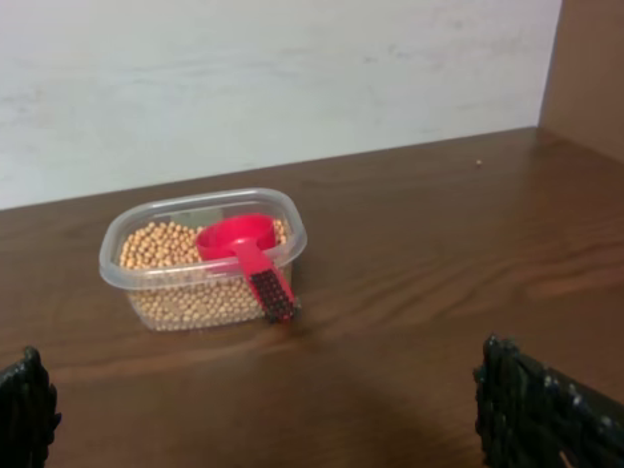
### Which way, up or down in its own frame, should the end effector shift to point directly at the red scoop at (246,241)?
Down.

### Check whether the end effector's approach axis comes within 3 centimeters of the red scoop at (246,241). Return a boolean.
False

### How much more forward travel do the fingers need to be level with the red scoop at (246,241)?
22.8 centimeters.

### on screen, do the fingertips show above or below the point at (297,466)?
Above.

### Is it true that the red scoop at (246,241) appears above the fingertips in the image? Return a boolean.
True.

